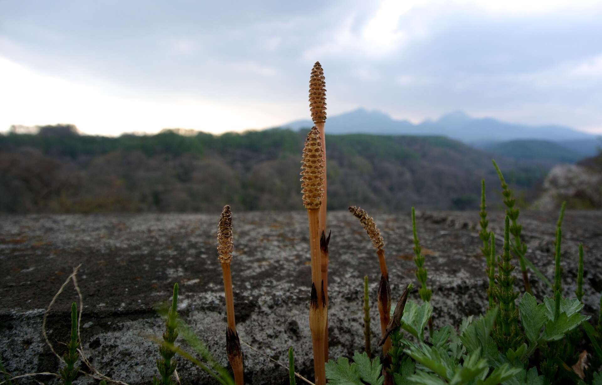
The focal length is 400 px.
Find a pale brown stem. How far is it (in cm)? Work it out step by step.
Location: (324, 229)
Edge pixels: (323, 121), (326, 361)
Apparent span = sqrt((326 - 323)^2 + (361 - 121)^2) = 240 px
Physical span ≈ 12.2 cm
Distance from the camera = focal length * physical span / apparent span = 400 * 12.2 / 240 = 20.3 cm
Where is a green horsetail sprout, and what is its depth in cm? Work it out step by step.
Location: (506, 298)
Edge pixels: (506, 215), (506, 350)
Apparent span = 350 - 215 = 135 px
Physical span ≈ 6.6 cm
Distance from the camera = focal length * physical span / apparent span = 400 * 6.6 / 135 = 19.6 cm
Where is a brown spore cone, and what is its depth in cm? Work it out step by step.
Location: (312, 171)
Edge pixels: (312, 208), (314, 125)
Apparent span = sqrt((314 - 312)^2 + (208 - 125)^2) = 83 px
Physical span ≈ 3.4 cm
Distance from the camera = focal length * physical span / apparent span = 400 * 3.4 / 83 = 16.4 cm
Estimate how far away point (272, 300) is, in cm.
27.5
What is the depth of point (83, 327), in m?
0.234
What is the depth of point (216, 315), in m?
0.260
